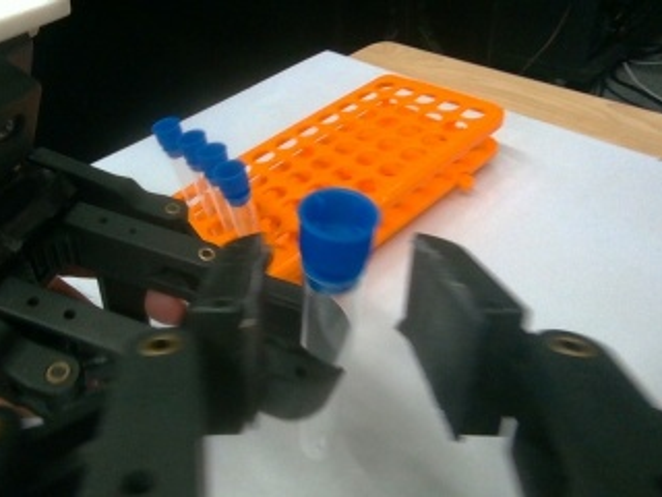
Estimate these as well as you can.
- Measure the blue cap @ [338, 212] for me, longest side. Round it. Answer in a sentence.
- Judging from the image, the blue cap @ [338, 212] is about 2 cm long.
- Can you see whether the orange rack or the blue-capped test tube @ [230, 177] is farther from the camera? Answer in a sentence.
- Ranking the orange rack and the blue-capped test tube @ [230, 177] by depth, the farther comes out as the orange rack.
